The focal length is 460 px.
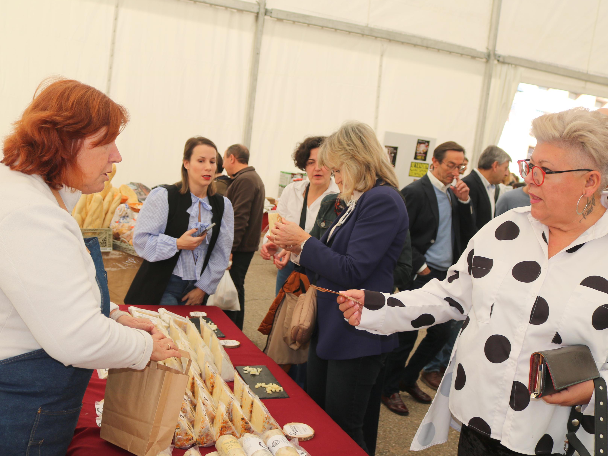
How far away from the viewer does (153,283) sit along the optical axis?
2.55 meters

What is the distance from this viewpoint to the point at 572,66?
915 centimetres

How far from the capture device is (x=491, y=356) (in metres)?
1.34

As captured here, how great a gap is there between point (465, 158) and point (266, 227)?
12.1 ft

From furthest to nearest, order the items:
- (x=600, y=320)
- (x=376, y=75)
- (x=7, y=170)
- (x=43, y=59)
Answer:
(x=376, y=75) → (x=43, y=59) → (x=600, y=320) → (x=7, y=170)

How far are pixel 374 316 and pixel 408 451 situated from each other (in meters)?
1.60

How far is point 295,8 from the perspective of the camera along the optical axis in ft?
23.8

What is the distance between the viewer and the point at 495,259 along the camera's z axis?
4.61 ft

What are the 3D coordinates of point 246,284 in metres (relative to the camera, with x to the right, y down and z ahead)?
(-0.73, 0.71, 5.87)

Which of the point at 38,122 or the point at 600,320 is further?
the point at 600,320

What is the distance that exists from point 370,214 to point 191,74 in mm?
5771

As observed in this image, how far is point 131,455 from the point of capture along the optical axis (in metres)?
1.28

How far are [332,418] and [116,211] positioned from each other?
130 inches

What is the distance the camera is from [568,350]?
1.18 meters

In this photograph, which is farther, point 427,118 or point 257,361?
point 427,118

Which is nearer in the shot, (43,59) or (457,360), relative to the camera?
(457,360)

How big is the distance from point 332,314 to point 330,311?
16 mm

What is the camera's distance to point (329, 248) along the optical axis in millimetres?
2055

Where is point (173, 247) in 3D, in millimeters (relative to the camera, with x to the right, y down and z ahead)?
(-701, 105, 2475)

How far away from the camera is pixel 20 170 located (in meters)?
1.04

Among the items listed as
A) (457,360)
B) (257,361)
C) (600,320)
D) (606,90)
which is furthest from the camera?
(606,90)

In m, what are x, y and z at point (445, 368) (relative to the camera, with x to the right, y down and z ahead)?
(1.09, 1.09, 3.62)

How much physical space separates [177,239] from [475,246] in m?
1.59
